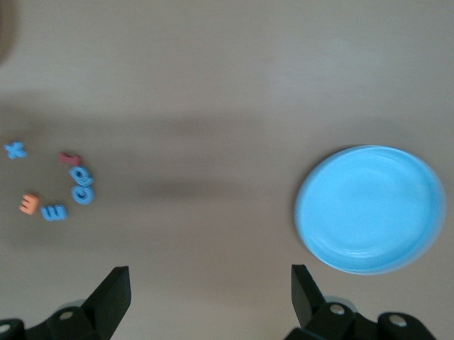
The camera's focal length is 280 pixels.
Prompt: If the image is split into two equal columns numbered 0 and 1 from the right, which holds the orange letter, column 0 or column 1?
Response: column 1

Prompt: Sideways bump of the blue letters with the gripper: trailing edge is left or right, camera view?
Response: right

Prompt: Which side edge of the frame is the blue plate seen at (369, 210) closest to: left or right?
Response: right

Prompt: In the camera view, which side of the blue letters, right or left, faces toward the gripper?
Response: right

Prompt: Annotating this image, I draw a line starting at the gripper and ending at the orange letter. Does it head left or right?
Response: left

